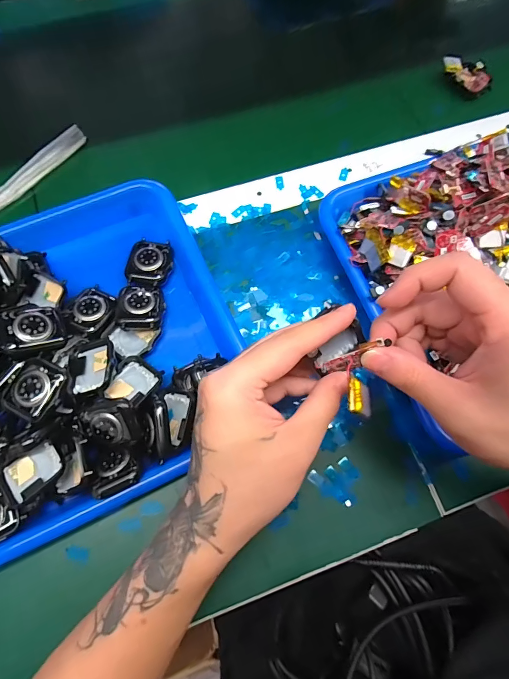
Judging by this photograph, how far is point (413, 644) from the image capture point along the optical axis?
0.290 metres

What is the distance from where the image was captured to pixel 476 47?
100.5 cm

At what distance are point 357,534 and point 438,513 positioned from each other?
0.067 m

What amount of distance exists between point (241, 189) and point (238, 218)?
3.3 centimetres

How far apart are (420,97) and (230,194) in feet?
0.816

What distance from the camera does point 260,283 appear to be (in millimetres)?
336

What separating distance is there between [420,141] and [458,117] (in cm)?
7.7

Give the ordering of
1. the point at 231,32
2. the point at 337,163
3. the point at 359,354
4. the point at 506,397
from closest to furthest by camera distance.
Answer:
the point at 506,397
the point at 359,354
the point at 337,163
the point at 231,32

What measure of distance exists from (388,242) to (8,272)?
0.299m

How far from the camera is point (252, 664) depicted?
380mm

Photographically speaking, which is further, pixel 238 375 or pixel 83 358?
pixel 83 358

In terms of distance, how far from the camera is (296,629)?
13.73 inches

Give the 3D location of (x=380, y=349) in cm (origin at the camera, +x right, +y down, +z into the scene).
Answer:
(7.2, 0.6, 20.7)

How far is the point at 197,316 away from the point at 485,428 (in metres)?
0.227

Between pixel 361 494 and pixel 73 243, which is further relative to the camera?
pixel 73 243

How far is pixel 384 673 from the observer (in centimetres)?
30.4

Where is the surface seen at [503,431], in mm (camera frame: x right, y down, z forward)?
(123, 45, 180)

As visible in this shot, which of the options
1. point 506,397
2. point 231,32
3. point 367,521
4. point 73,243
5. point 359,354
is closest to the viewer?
point 506,397

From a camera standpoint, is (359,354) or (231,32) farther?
(231,32)

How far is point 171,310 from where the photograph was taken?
322 mm

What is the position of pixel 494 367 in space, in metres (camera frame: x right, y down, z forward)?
(0.118, 0.014, 0.179)

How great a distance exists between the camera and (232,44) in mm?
614

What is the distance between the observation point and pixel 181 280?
0.327 meters
